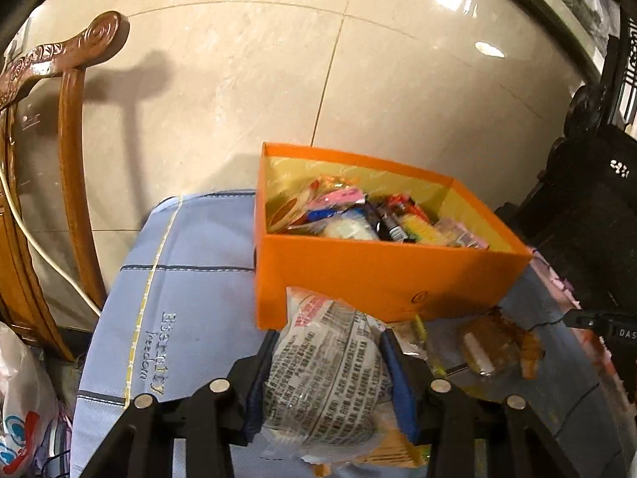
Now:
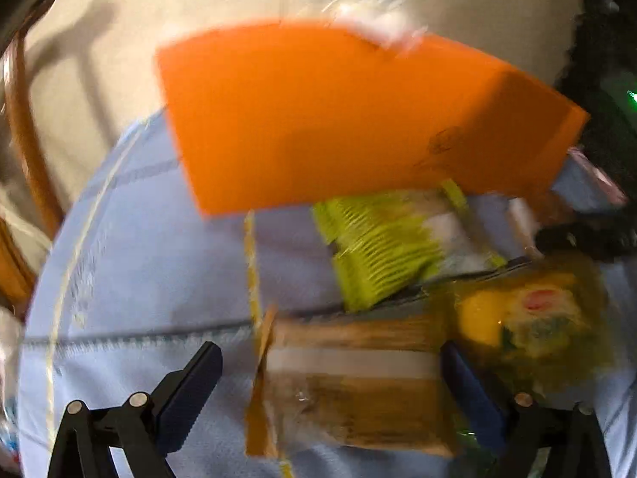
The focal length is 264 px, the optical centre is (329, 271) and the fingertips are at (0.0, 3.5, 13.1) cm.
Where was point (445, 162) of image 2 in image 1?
[417, 308]
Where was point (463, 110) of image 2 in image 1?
[434, 280]
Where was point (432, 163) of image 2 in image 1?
[409, 309]
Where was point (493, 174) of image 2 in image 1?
[449, 308]
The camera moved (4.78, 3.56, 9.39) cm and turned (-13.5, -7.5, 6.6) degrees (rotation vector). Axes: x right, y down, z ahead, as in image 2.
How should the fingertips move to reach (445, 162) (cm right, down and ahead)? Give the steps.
In image 1: (417, 308)
Lens distortion: too large to triangulate
Depth ≈ 14.9 cm
Right of the camera ≈ 7.5 cm
Down from the camera ≈ -7.1 cm
From the fingertips = (right, down, depth) - fingertips = (7.5, -7.1, 14.9) - (0.0, 3.5, 13.1) = (7.5, -10.6, 1.8) cm
If I closed now, would that point be between the fingertips? no
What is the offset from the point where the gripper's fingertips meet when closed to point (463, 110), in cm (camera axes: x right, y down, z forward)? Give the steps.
In image 1: (434, 280)
Lens distortion: too large to triangulate
Depth ≈ 11.6 cm
Right of the camera ≈ 7.7 cm
Down from the camera ≈ -9.3 cm
From the fingertips = (right, down, depth) - fingertips = (7.7, -9.3, 11.6) - (0.0, 3.5, 13.1) = (7.7, -12.8, -1.5) cm
If I closed now, would that point be between the fingertips? no
